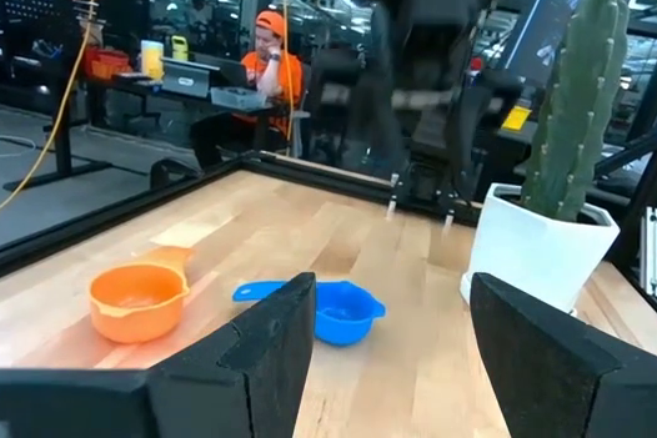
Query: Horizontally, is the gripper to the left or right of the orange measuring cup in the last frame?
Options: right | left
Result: right
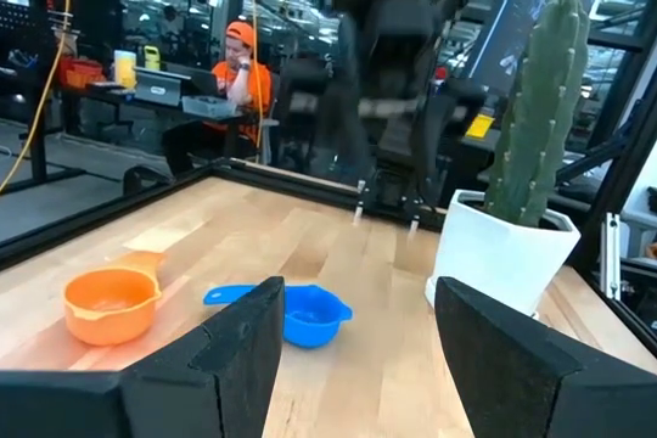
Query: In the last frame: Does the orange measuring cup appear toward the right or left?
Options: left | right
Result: left
